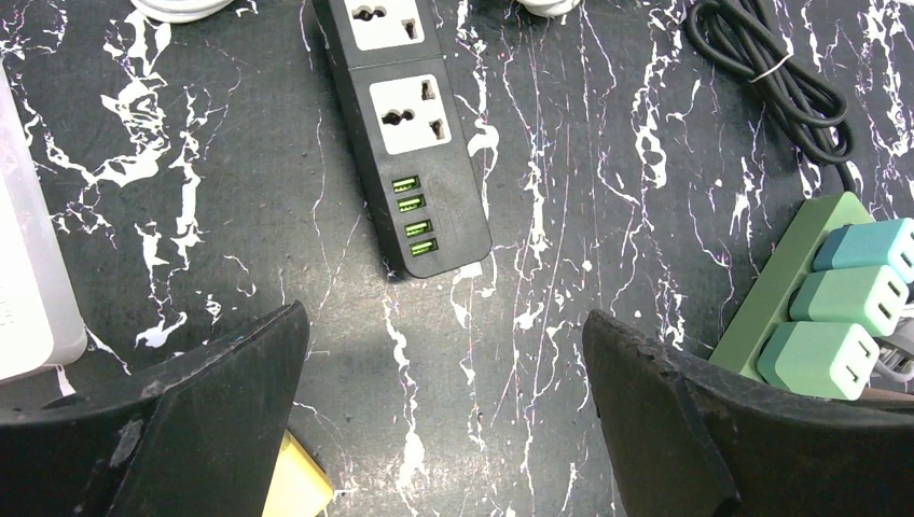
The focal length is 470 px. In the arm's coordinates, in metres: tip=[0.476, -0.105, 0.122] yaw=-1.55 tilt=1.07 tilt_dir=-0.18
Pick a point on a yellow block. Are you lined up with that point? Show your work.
Yellow block: at (300, 495)
Spot straight below the gripper: (374, 324)
Offset right in the picture ≈ -0.036 m
Offset up in the picture ≈ -0.074 m
Picture right, in the arm's axes = (cos(yaw), sin(yaw)) = (cos(-1.55), sin(-1.55)) = (0.021, -1.000)
Picture up, in the arm's axes = (-sin(yaw), cos(yaw)) = (1.000, 0.021)
Move = offset right × picture right + offset up × picture up = -0.036 × (0.021, -1.000) + (-0.074) × (1.000, 0.021) = (-0.075, 0.034) m
Target = tip + move = (0.476, -0.105) + (-0.075, 0.034) = (0.401, -0.071) m
Length of the move = √((-0.075)² + 0.034²) = 0.082 m
Lined up (within 0.02 m)? 0.082 ≥ 0.02, so no
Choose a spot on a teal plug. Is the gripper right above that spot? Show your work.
Teal plug: at (817, 360)
Spot straight below the gripper: (374, 324)
Offset right in the picture ≈ 0.236 m
Offset up in the picture ≈ -0.018 m
Picture right, in the arm's axes = (cos(yaw), sin(yaw)) = (cos(-1.55), sin(-1.55)) = (0.021, -1.000)
Picture up, in the arm's axes = (-sin(yaw), cos(yaw)) = (1.000, 0.021)
Move = offset right × picture right + offset up × picture up = 0.236 × (0.021, -1.000) + (-0.018) × (1.000, 0.021) = (-0.013, -0.236) m
Target = tip + move = (0.476, -0.105) + (-0.013, -0.236) = (0.463, -0.341) m
Length of the move = √((-0.013)² + (-0.236)²) = 0.236 m
Lined up (within 0.02 m)? 0.236 ≥ 0.02, so no
